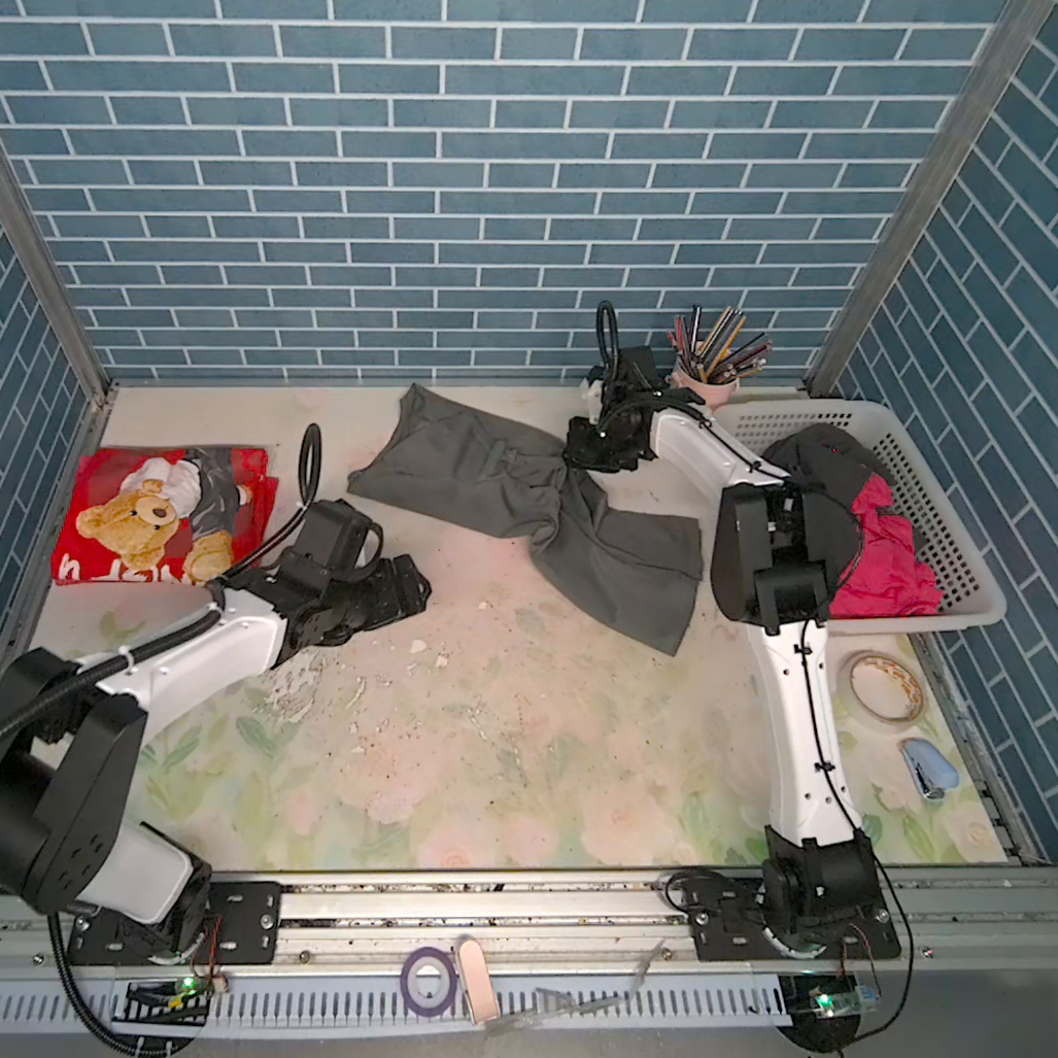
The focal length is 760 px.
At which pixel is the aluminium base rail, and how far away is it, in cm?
(569, 967), 73.4 cm
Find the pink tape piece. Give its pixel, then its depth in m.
(476, 973), 0.701 m
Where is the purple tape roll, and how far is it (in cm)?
(427, 951), 74.1 cm
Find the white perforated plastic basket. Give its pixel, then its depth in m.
(970, 595), 0.914 m
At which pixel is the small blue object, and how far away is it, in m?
(932, 774), 0.825 m
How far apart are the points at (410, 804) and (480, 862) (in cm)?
9.4
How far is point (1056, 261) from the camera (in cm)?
80.4
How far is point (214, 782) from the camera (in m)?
0.85
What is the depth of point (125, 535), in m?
0.97
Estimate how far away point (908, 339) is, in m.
1.06
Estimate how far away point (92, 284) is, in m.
1.12
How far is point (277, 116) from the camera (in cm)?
93.0
